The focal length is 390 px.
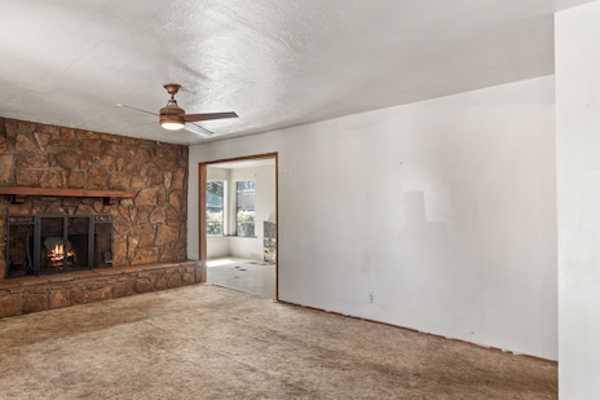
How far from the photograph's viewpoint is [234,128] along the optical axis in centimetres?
521

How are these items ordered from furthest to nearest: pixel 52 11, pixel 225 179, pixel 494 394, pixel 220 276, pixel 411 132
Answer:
pixel 225 179 → pixel 220 276 → pixel 411 132 → pixel 494 394 → pixel 52 11

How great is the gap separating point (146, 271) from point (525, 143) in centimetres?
498

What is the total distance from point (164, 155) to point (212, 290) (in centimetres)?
237

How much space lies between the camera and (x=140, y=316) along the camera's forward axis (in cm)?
436

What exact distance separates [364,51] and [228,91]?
4.51 feet

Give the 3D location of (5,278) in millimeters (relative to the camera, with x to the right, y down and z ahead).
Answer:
(-3675, 985, 4514)

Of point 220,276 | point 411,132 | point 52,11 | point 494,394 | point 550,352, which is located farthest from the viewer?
point 220,276

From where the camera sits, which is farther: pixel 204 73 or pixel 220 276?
pixel 220 276

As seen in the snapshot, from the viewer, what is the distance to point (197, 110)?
166 inches

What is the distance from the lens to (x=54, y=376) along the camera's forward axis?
8.94 feet

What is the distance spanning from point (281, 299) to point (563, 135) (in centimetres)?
383

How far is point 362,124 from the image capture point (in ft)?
15.0

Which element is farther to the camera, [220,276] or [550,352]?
[220,276]

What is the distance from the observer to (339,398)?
2568 millimetres

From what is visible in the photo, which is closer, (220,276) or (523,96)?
(523,96)

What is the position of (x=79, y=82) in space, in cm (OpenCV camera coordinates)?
(-196, -104, 329)

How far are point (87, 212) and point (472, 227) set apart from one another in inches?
195

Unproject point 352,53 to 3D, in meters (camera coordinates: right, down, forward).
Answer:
(0.37, -1.05, 2.84)

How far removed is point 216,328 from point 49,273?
263 centimetres

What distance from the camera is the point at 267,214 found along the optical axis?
31.6ft

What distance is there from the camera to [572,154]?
7.69 ft

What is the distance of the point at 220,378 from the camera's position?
2.80 meters
